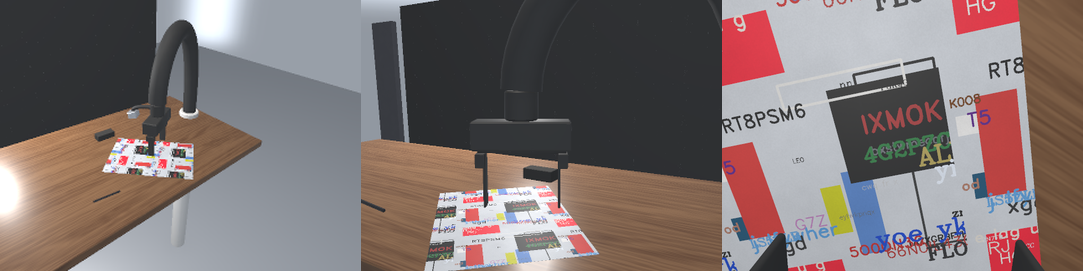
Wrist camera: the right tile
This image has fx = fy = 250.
Prompt: Report the depth value at the point at <1056, 226>. A rough figure will do. Tell me briefly.
Response: 0.14m or so.

Prompt: camera to the point at <996, 157> distance pls
A rough figure will do. Tell me briefly.
Response: I'd estimate 0.13m.

Prompt: For this photo, is the point at <956, 50> or the point at <749, 214> closer to the camera? Tell me briefly.
Response: Pretty sure it's the point at <956, 50>.

Prompt: Compute the depth of the point at <771, 66> in camera coordinates. A rough figure will do. Tell me briefly.
Response: 0.12m, roughly.

Prompt: Quick one: depth of the point at <789, 63>? A rough figure will do. Tell me briefly.
Response: Roughly 0.12m from the viewpoint.

